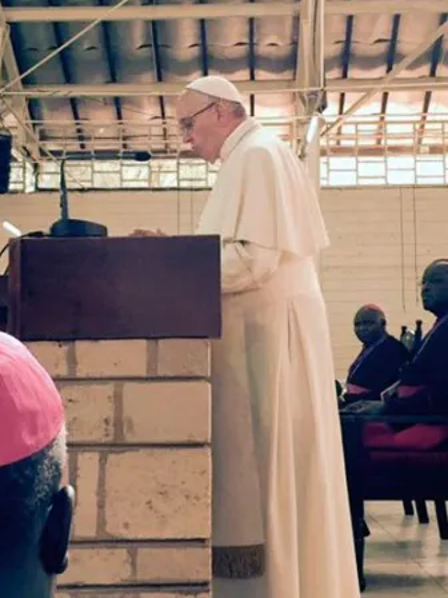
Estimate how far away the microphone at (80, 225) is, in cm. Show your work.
Opposite edges: (64, 159), (64, 237)
Physical span across the line of sight ≈ 16.6 cm
Apparent span = 237 - 159 = 78 px
Focal length ≈ 930 px
Distance = focal length × physical span / apparent span = 930 × 16.6 / 78 = 197.9 cm
